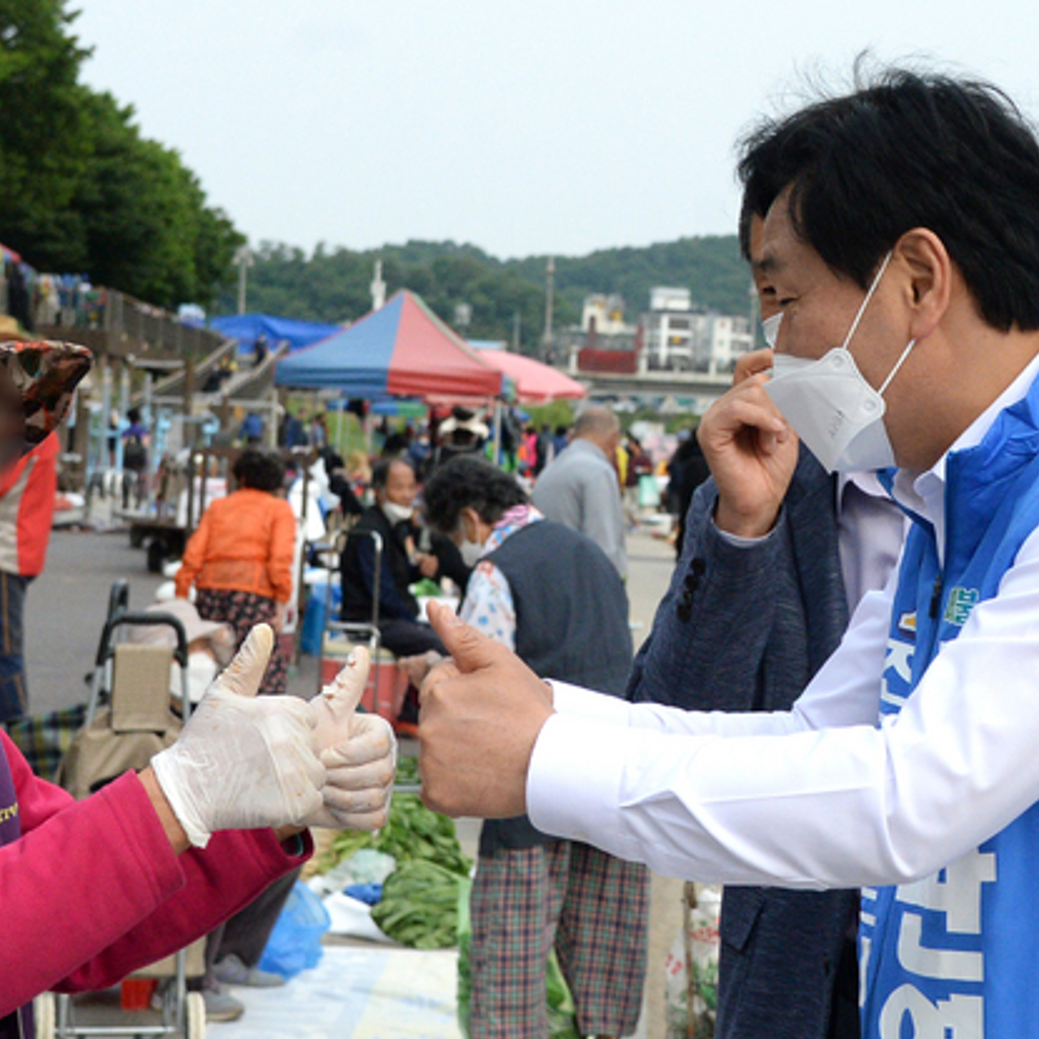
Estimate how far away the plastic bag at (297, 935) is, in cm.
656.6
